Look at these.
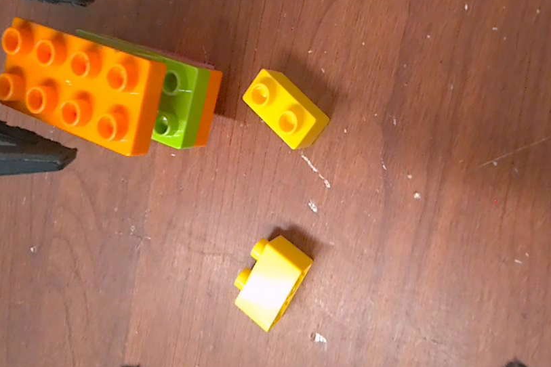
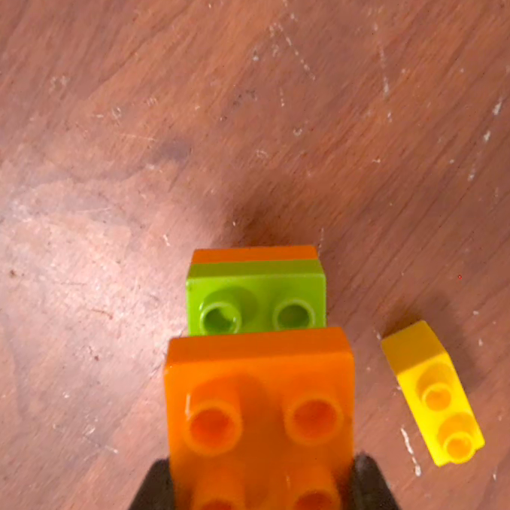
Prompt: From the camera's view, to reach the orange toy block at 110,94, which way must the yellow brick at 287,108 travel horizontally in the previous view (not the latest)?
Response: Left.

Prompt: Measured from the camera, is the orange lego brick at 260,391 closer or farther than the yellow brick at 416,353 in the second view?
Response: Closer.

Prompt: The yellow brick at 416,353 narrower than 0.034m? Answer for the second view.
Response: Yes.

